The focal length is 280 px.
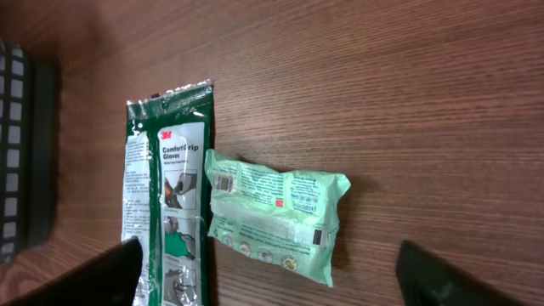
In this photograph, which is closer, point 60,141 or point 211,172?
point 211,172

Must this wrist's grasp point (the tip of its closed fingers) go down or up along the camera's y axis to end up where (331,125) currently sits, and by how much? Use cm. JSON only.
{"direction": "up", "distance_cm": 5.6}

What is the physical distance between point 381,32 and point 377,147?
0.274ft

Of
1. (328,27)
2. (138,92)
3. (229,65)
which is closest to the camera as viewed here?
(328,27)

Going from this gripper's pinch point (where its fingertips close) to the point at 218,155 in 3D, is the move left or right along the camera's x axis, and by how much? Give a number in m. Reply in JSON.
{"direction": "left", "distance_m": 0.044}

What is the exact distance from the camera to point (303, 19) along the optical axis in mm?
232

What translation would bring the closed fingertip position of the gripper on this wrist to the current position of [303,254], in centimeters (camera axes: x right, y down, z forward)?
(2.4, 3.6, 9.6)

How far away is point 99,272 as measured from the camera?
0.229 ft

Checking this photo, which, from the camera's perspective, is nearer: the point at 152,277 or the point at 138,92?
the point at 152,277

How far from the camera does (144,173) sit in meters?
0.309

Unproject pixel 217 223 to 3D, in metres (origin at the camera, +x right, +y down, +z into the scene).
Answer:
(-0.044, 0.060, 0.232)

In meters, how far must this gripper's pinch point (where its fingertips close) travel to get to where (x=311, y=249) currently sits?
0.103

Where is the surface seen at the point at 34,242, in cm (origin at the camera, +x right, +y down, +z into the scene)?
(-37.2, 14.3, 43.2)

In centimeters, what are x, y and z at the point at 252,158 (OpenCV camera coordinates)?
(-1.5, 0.6, 24.9)

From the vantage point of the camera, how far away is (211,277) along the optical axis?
265mm

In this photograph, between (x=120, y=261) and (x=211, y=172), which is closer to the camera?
(x=120, y=261)

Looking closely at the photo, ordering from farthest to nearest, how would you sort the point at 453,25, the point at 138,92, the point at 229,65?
1. the point at 138,92
2. the point at 229,65
3. the point at 453,25

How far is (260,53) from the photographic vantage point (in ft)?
0.828

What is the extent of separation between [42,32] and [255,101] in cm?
52.0

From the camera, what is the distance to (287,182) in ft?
0.655

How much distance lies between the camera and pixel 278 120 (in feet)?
0.781

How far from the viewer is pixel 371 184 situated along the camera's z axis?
7.70 inches

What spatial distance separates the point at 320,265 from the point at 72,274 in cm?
15.7

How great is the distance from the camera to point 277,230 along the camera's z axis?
20.0cm

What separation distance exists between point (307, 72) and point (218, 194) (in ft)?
0.414

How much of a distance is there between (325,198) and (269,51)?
0.467ft

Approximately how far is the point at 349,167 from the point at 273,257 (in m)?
0.087
